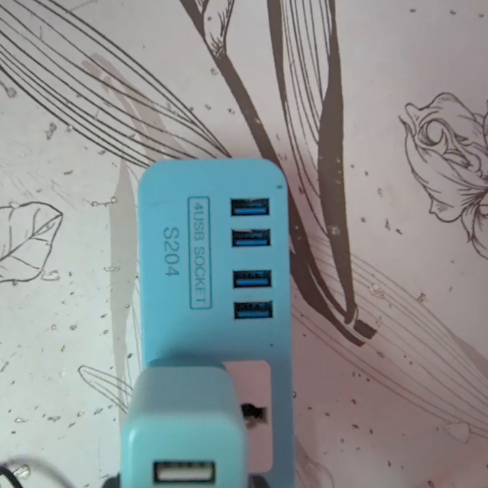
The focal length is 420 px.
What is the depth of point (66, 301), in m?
0.162
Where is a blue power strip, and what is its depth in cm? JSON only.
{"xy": [212, 224], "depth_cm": 13.4}
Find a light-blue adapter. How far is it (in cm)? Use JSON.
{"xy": [216, 376], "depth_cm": 10.8}
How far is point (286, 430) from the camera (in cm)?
13.5
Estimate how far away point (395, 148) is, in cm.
16.9
